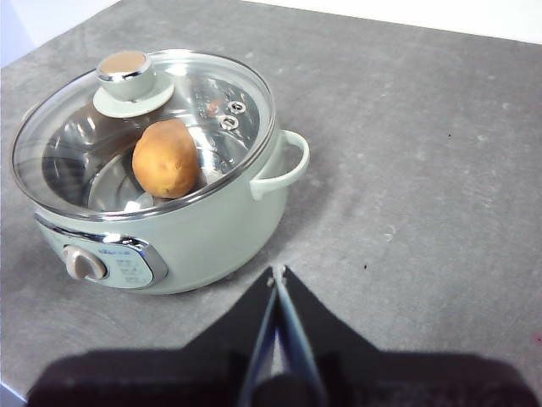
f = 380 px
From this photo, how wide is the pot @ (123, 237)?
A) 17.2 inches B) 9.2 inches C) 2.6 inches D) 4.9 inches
B) 9.2 inches
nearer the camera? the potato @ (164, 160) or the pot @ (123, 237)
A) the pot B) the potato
A) the pot
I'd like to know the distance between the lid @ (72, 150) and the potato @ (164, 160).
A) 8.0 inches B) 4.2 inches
B) 4.2 inches
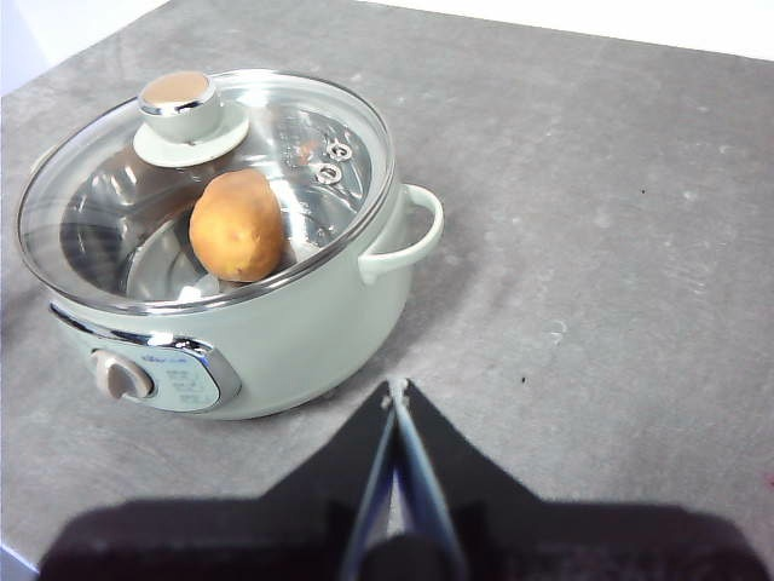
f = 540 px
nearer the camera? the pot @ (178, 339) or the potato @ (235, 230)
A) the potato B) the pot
B) the pot
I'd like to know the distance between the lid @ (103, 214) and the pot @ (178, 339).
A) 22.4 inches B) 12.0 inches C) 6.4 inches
C) 6.4 inches
